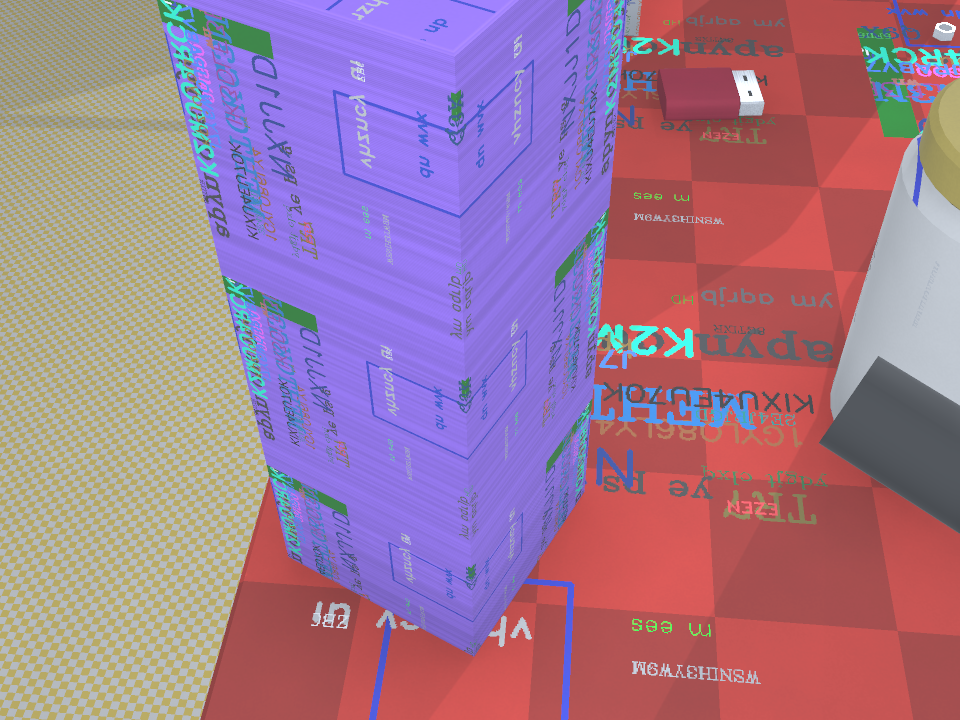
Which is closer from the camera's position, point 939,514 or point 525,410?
point 939,514

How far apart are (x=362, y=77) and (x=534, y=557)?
0.194 m

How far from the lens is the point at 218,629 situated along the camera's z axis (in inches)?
48.36

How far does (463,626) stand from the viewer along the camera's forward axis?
1.103 ft

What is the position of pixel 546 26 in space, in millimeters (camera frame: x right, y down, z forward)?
(13, -66, 225)

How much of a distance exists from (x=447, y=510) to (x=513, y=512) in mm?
34

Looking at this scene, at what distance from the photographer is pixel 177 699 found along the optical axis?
3.846 feet

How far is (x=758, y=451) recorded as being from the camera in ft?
1.314

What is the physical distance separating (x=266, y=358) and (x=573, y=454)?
109 mm

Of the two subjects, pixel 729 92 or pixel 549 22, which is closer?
pixel 549 22

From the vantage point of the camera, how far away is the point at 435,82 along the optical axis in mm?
203

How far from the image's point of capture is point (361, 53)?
8.20 inches

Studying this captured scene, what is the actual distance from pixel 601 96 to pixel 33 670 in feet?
3.694

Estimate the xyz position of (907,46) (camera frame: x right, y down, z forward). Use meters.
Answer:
(0.219, -0.161, 0.584)

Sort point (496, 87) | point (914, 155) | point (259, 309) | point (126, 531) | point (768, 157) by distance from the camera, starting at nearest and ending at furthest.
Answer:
point (496, 87) < point (259, 309) < point (914, 155) < point (768, 157) < point (126, 531)

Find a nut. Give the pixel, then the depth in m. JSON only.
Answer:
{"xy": [944, 31], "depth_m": 0.583}

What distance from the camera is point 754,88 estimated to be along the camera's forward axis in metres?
0.541

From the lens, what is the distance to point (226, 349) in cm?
152.2
